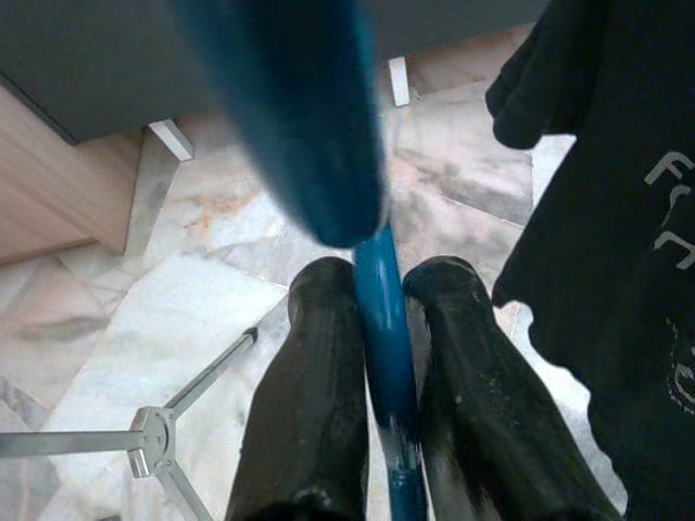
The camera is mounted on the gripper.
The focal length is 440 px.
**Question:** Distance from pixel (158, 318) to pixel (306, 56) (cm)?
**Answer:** I get 100.1 centimetres.

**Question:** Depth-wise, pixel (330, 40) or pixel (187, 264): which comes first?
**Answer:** Pixel (330, 40) is nearer.

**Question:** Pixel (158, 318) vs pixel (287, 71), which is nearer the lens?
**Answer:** Pixel (287, 71) is the nearer one.

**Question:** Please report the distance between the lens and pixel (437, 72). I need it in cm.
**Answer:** About 112.8 centimetres from the camera.

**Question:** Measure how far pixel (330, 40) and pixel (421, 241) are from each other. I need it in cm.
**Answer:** About 87.0 centimetres apart.

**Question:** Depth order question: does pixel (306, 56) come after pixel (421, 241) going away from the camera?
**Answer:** nope

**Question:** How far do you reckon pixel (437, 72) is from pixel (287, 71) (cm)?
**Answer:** Estimated: 117.9 centimetres.

